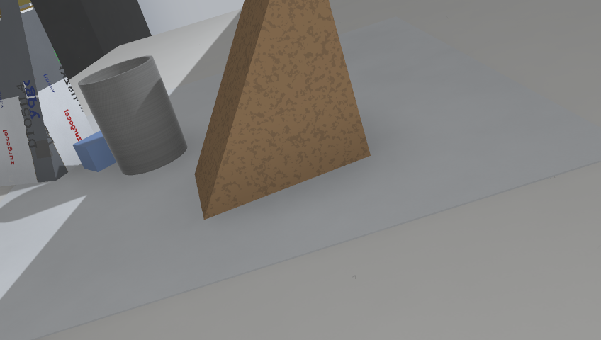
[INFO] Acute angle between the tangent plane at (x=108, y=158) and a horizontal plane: 90 deg
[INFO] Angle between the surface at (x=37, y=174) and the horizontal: 72 deg
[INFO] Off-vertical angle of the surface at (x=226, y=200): 0 deg
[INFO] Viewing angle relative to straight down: 67 deg
